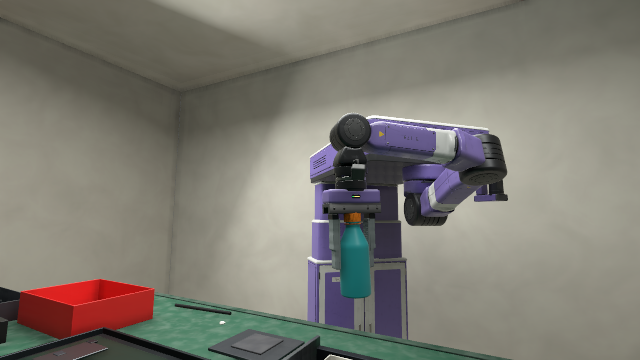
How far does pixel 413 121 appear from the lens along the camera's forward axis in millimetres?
1038

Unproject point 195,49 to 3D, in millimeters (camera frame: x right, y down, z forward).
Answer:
(-1041, -1091, 2592)

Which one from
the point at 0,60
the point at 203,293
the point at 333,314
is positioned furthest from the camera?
the point at 203,293

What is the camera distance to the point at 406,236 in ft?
7.09

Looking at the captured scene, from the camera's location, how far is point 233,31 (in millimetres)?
2335

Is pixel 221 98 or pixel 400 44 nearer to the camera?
pixel 400 44

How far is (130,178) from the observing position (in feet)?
9.65

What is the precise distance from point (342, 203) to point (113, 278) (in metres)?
2.98

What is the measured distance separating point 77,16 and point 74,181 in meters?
1.25

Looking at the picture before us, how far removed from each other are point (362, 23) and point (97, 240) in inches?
110.04

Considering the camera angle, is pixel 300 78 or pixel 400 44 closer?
pixel 400 44

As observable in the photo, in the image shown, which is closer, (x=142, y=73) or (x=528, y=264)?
(x=528, y=264)

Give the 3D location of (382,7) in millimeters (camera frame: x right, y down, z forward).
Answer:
(414, -1143, 2055)

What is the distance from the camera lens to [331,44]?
8.203 ft

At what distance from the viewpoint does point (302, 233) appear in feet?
8.38

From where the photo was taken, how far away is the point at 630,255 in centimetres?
161.8

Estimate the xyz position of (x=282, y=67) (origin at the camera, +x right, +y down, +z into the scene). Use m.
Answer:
(-0.344, -1.031, 2.842)

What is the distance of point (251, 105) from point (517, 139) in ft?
7.22

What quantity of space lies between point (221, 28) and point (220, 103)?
3.217 ft

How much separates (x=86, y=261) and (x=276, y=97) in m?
2.13

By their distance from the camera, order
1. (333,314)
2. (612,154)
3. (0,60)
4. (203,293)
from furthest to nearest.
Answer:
1. (203,293)
2. (0,60)
3. (612,154)
4. (333,314)

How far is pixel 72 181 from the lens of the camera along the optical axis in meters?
2.52

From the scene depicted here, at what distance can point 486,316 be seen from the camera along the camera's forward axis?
1888 mm
